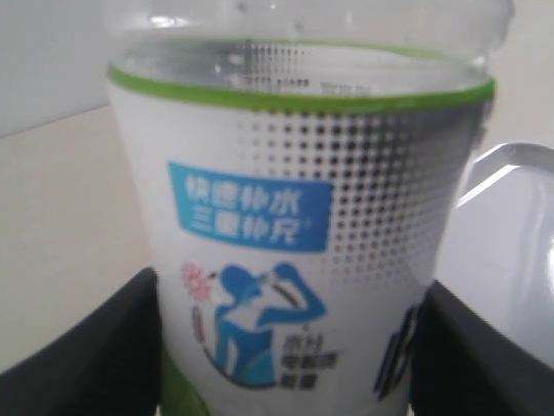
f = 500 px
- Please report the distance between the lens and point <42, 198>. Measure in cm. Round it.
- 31 cm
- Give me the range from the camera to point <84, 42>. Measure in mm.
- 384 mm
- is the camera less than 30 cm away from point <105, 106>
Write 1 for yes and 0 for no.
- 0
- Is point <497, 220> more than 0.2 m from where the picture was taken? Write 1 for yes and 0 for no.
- 1
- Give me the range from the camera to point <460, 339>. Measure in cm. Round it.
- 9 cm
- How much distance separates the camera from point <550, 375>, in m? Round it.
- 0.08 m
